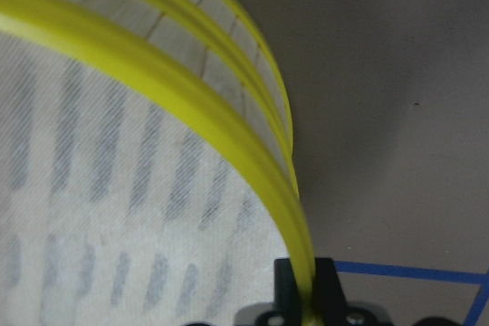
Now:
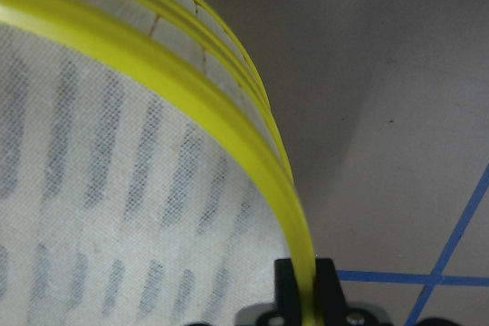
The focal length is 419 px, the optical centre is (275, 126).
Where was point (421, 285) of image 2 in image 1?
[477, 285]
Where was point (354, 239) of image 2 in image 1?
[390, 232]
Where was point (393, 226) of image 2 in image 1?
[435, 219]
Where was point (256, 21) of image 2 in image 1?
[255, 5]
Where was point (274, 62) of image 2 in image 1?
[279, 47]
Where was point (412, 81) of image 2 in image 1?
[438, 57]
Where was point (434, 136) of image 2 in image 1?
[473, 118]
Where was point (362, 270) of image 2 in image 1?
[404, 265]
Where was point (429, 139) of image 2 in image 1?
[468, 121]
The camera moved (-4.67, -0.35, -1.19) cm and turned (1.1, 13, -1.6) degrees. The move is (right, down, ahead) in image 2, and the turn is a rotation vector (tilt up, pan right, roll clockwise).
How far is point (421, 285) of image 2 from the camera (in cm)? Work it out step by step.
Same point in image 1: (477, 285)
Lens distortion: small
With the camera's turn undone = (477, 285) rotated by (-1.1, -13, 1.6) degrees = (367, 286)
Shift in x = 367 − 421 = -54 px
Pixels from centre = 367 − 275 = 92 px
Depth = (focal length × move right − pixels from centre × move ahead) ÷ shift = (419 × (-4.67) − 92 × (-1.19)) ÷ (-54) = (-1956.73 − (-109.48)) ÷ (-54) = -1847.25 ÷ (-54) = 34.2 cm
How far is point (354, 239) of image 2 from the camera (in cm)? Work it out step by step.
Same point in image 1: (390, 232)
Lens distortion: small
With the camera's turn undone = (390, 232) rotated by (-1.1, -13, 1.6) degrees = (290, 239)
Shift in x = 290 − 354 = -64 px
Pixels from centre = 290 − 275 = 15 px
Depth = (focal length × move right − pixels from centre × move ahead) ÷ shift = (419 × (-4.67) − 15 × (-1.19)) ÷ (-64) = (-1956.73 − (-17.85)) ÷ (-64) = -1938.88 ÷ (-64) = 30.3 cm
